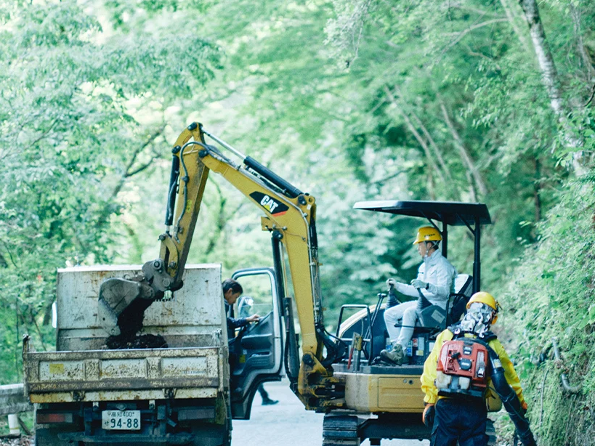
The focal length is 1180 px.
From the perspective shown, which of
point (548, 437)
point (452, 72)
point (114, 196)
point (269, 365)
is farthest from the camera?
point (114, 196)

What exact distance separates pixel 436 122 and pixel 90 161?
921 centimetres

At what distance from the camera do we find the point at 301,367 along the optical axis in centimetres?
1304

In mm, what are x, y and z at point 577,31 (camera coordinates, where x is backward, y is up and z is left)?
(-17894, 2915, -4269)

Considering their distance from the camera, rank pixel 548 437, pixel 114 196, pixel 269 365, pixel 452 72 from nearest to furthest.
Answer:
pixel 548 437 → pixel 269 365 → pixel 452 72 → pixel 114 196

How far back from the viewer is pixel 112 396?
485 inches

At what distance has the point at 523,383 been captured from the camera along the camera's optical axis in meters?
14.0

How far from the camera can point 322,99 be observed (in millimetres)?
29989

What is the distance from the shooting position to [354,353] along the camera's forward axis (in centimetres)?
1347

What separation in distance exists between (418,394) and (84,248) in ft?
48.5

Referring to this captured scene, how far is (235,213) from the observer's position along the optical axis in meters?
43.4

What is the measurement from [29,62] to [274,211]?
42.9 ft

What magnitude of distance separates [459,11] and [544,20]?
1.78m

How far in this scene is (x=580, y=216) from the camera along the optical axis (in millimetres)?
13710

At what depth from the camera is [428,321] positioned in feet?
44.0

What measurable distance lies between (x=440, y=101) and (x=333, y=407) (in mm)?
16298

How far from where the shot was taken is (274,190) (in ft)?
43.7

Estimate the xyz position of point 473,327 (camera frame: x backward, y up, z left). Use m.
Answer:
(-9.60, -0.85, -1.43)

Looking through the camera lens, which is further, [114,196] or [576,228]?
[114,196]

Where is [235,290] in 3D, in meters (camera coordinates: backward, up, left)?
(-15.22, -0.86, 0.79)

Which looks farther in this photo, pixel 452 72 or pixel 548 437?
pixel 452 72

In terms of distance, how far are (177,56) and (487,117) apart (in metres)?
8.53

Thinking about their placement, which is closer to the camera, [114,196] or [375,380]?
[375,380]
